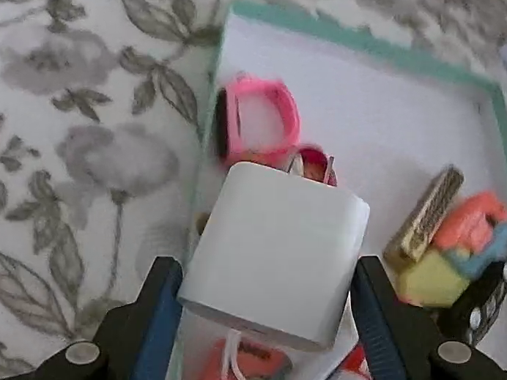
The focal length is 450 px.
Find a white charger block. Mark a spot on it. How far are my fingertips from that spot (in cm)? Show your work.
Where the fingertips would meet: pixel (261, 270), depth ≈ 13.1 cm
White charger block: pixel (274, 259), depth ≈ 10.5 cm
Forward = object depth − fingertip depth = 10.5 − 13.1 = -2.6 cm
Right of the fingertips ≈ 0.3 cm
Down from the fingertips ≈ -1.0 cm
Straight-line distance = √(forward² + right² + down²) = √((-2.6)² + 0.3² + (-1.0)²) = 2.8 cm
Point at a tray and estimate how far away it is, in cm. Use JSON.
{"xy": [393, 114], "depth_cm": 31.2}
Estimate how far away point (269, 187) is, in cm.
11.6
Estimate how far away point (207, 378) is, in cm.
18.0
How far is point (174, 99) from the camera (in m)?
0.27
